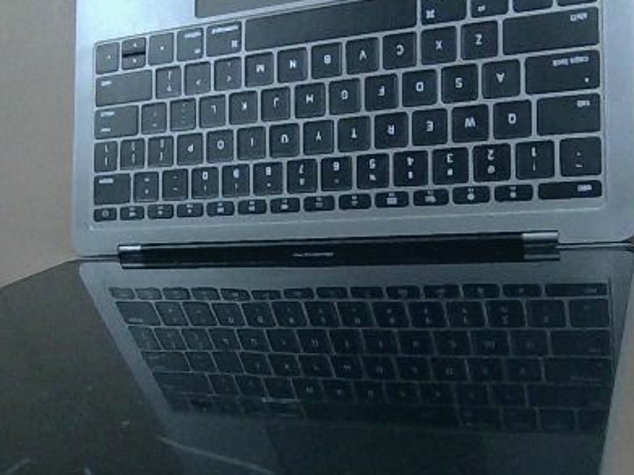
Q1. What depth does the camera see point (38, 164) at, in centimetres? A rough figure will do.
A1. It's 47 centimetres away.

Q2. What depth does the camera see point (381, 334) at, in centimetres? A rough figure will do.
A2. It's 25 centimetres away.

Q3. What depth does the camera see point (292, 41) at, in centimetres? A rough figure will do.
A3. It's 38 centimetres away.

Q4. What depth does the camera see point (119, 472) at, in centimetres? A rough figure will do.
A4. It's 18 centimetres away.

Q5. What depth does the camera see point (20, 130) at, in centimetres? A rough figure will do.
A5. It's 47 centimetres away.

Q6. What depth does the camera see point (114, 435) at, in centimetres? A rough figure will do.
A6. It's 20 centimetres away.

